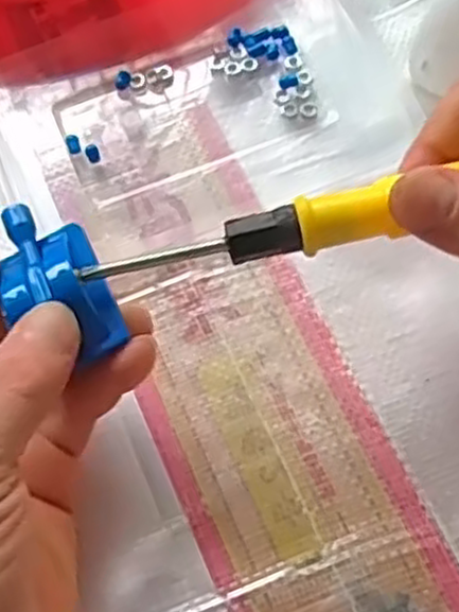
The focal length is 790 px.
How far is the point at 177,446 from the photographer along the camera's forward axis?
27.7cm

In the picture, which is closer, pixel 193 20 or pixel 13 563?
pixel 13 563

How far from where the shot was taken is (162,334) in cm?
29.4

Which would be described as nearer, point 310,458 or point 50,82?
point 310,458

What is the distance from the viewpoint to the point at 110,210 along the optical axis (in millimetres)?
314

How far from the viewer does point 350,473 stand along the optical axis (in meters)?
0.271

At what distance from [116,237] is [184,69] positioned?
0.272 feet

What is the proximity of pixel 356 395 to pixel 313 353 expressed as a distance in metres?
0.022

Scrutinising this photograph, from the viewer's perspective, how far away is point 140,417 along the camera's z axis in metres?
0.282

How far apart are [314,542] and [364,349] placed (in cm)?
7.2

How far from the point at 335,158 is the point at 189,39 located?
0.087 metres

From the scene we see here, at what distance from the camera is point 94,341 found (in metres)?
0.235

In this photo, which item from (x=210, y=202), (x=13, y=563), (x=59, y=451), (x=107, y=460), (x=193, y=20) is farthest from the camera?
(x=193, y=20)

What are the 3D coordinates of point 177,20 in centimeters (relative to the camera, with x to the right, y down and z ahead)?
(-2.3, -12.9, 35.7)

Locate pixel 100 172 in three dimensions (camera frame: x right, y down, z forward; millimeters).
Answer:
(-53, -54, 321)

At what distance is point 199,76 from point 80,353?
155 millimetres

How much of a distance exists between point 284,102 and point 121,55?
0.079 meters

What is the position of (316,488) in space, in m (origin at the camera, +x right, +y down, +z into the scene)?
(0.029, 0.061, 0.268)

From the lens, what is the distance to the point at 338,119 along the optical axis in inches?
12.91

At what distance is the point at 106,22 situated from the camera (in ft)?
1.175

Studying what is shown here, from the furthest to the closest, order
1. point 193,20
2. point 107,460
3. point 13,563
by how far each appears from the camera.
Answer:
point 193,20 → point 107,460 → point 13,563

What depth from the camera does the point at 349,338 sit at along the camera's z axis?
292mm
